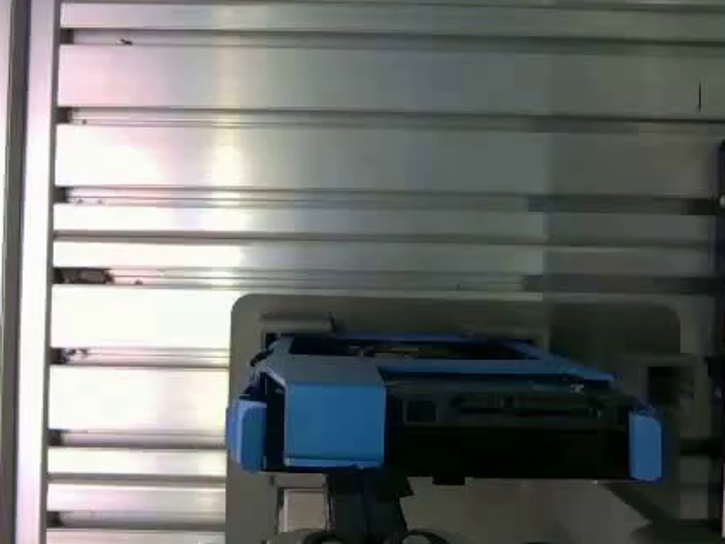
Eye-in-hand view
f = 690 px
**distance camera the point at (288, 434)**
Roughly 178 mm from the viewpoint.

**Tell me the distance from the viewpoint to the point at (341, 221).**
About 339 mm from the camera.

**Is the camera closer to the point at (229, 281) than to the point at (581, 377)?**
No.

**Not the pixel distance, the real one: how far is the point at (229, 281) from the point at (37, 286)?**
I'd say 95 mm.

**what is distance of the point at (694, 303) to the camera**
It's 350 mm away.

**What depth would a depth sensor at the camera report for the point at (415, 303)?**
Roughly 338 mm from the viewpoint.

**How long would a straight line from the point at (415, 303) to the point at (341, 221) be?**
54 mm or so.

